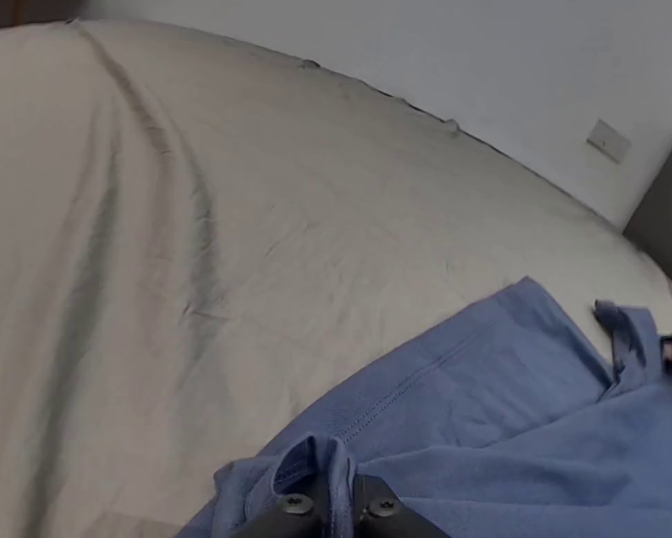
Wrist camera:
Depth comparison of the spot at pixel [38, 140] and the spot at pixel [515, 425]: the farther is the spot at pixel [38, 140].
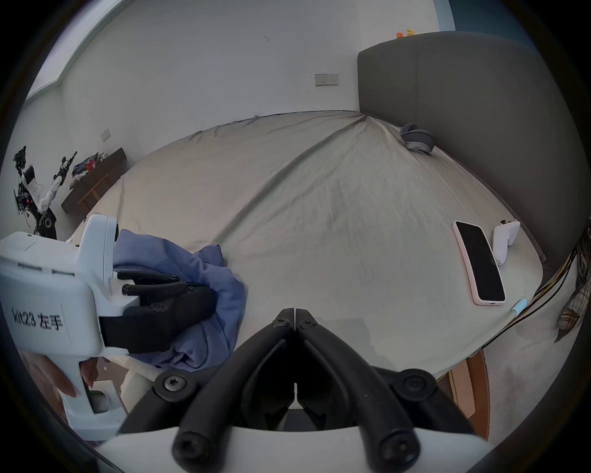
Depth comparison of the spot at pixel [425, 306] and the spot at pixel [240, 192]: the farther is the spot at pixel [240, 192].
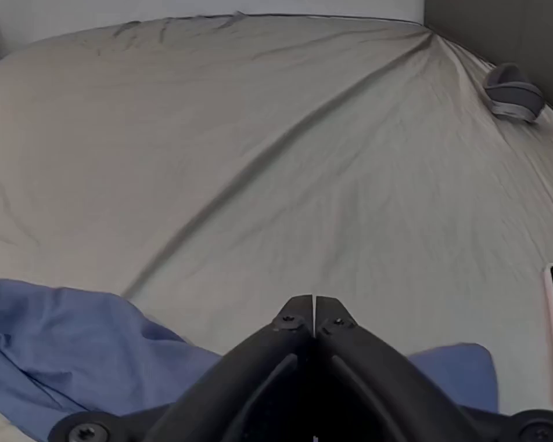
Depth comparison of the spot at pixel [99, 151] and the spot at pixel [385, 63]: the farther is the spot at pixel [385, 63].
